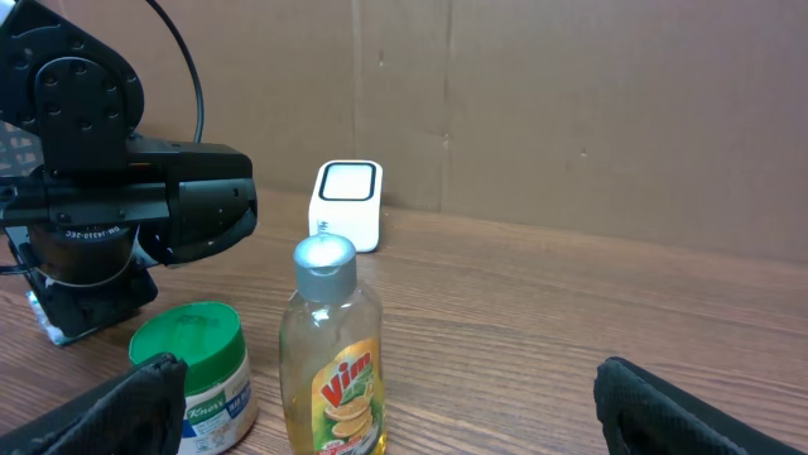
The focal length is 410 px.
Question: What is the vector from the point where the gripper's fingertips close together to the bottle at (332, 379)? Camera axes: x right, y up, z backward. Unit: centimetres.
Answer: -3.6, -4.8, -12.4

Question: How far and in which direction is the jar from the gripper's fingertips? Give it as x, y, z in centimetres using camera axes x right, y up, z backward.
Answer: -13.2, -3.4, -16.8

